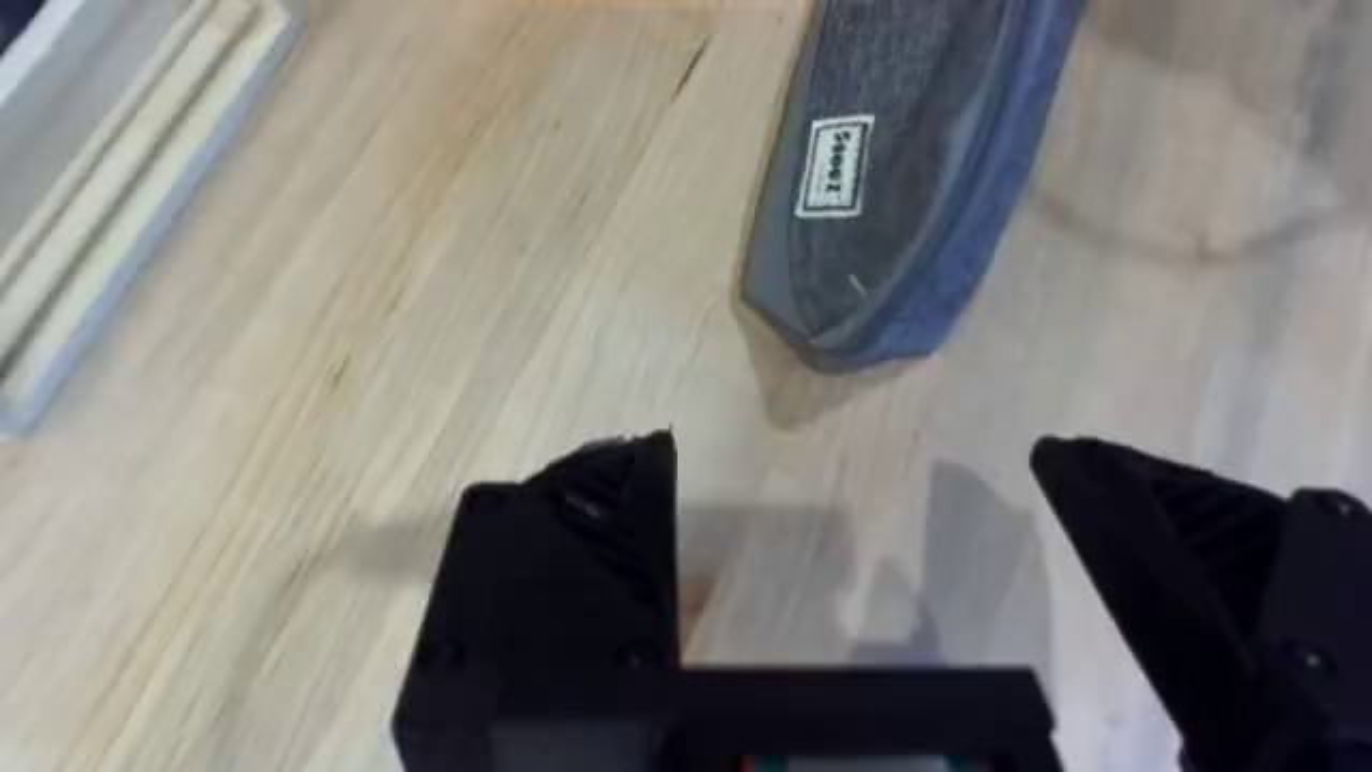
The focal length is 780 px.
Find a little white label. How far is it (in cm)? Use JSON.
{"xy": [837, 161], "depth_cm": 24.6}
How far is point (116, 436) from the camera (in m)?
0.254
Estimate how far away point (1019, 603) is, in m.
0.265
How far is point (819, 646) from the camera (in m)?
0.256
